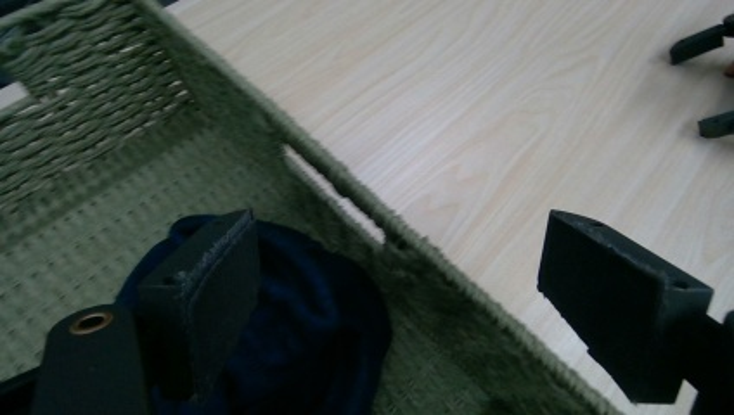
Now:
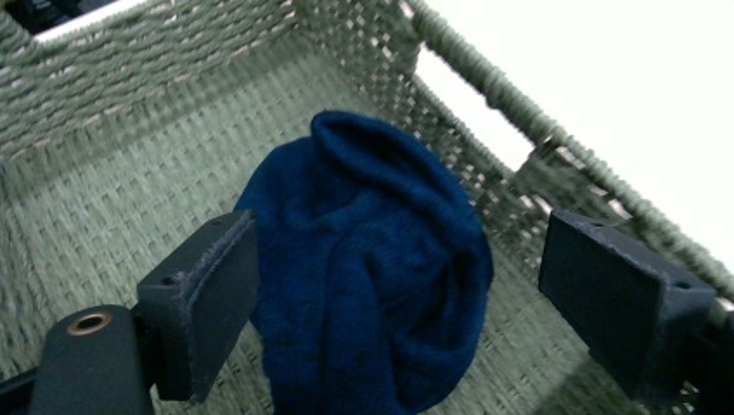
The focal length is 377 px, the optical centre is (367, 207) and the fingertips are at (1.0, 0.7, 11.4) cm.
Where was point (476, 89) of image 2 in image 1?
[327, 179]
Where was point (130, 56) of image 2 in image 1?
[5, 156]
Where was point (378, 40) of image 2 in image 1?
[251, 126]
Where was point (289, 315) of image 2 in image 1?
out of view
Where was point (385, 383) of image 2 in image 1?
out of view
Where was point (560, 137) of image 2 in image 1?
[396, 226]
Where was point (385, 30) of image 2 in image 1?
[249, 121]
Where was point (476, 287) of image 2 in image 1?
[359, 363]
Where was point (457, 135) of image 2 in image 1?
[332, 213]
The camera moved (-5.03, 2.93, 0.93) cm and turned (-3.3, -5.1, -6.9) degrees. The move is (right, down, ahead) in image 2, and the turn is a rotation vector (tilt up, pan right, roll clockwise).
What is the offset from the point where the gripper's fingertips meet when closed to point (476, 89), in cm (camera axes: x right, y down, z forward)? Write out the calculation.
Same point in image 1: (327, 179)
Lens distortion: small
Without the rotation = (327, 179) rotated by (3.3, 5.1, 6.9) degrees = (365, 155)
Disparity in x = 365 - 476 = -111 px
Pixels from centre = 365 - 367 = -2 px
Depth = (focal length * move right - pixels from centre * move ahead) / disparity = (377 * (-5.03) - (-2) * 0.93) / (-111) = (-1896.31 - (-1.86)) / (-111) = -1894.45 / (-111) = 17.1 cm
Right of the camera = (x - centre x) * depth / focal length = (476 - 367) * 17.1 / 377 = 4.9 cm
Down from the camera = (y - centre y) * depth / focal length = (89 - 207) * 17.1 / 377 = -5.4 cm
Offset = (right, down, depth) - fingertips = (4.9, -5.4, 17.1) - (1.0, 0.7, 11.4) = (3.9, -6.1, 5.7) cm
Would closing now pinch that exact spot? no
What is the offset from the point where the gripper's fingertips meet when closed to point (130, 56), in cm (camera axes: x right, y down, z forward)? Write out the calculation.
Same point in image 1: (5, 156)
Lens distortion: small
Without the rotation = (5, 156) rotated by (3.3, 5.1, 6.9) degrees = (70, 100)
Disparity in x = 70 - 130 = -60 px
Pixels from centre = 70 - 367 = -297 px
Depth = (focal length * move right - pixels from centre * move ahead) / disparity = (377 * (-5.03) - (-297) * 0.93) / (-60) = (-1896.31 - (-276.21)) / (-60) = -1620.1 / (-60) = 27.0 cm
Right of the camera ≈ -17.1 cm
Down from the camera ≈ -11.0 cm
Offset = (right, down, depth) - fingertips = (-17.1, -11.0, 27.0) - (1.0, 0.7, 11.4) = (-18.1, -11.7, 15.6) cm
Would closing now pinch that exact spot? no
